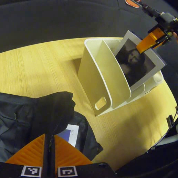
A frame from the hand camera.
the dark portrait cover at x=136, y=61/the black fabric schoolbag at x=6, y=129 closer to camera	The black fabric schoolbag
depth difference (the pale wooden tabletop at x=33, y=67 farther than the white-and-blue cover at x=69, y=132)	0.124 m
camera depth of point x=43, y=29	0.440 m
how much farther point x=4, y=55 is than point x=89, y=59	0.082 m
point x=86, y=124 camera depth	0.368 m
